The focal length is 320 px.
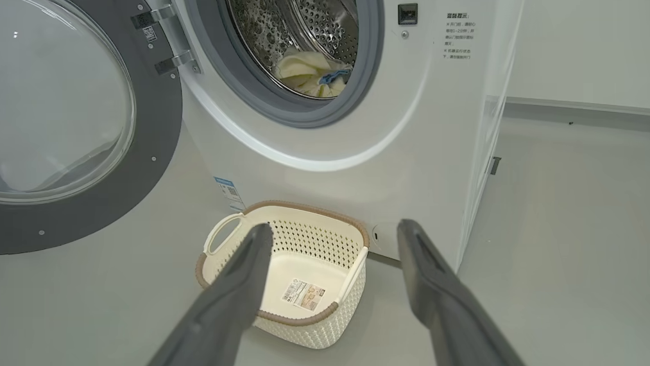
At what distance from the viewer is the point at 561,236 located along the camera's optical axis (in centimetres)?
61.8

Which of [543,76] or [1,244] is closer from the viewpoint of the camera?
[1,244]

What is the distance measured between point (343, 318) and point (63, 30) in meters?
0.552

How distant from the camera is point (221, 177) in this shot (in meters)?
0.764

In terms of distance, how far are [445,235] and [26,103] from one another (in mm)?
614

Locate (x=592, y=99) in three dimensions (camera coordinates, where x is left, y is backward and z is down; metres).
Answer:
(-0.705, -0.803, -0.222)

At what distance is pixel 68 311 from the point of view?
705mm

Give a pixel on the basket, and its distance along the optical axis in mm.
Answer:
(305, 336), 450 mm

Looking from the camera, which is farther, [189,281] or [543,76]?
[543,76]

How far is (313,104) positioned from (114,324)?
0.605m

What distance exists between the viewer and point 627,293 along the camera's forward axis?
0.505 metres

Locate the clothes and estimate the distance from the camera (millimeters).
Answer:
(311, 75), 640 millimeters

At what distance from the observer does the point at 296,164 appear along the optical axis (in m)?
0.591

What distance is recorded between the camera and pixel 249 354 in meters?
0.554

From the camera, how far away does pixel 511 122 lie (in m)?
0.959

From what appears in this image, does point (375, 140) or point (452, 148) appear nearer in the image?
point (452, 148)

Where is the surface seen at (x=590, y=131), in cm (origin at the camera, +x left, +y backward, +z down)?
(-74.5, -85.8, -14.6)

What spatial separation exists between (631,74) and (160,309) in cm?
121.9

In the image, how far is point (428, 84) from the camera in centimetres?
36.5
